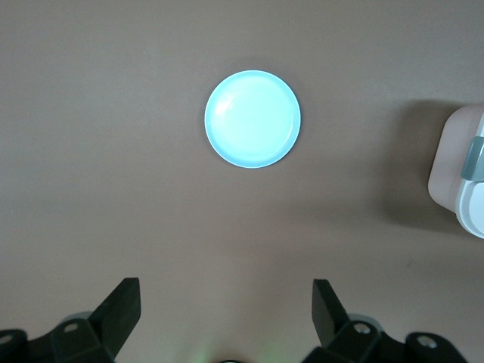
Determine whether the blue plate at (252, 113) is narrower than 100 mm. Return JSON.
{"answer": false}
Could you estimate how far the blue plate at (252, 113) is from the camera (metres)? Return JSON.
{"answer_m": 0.57}
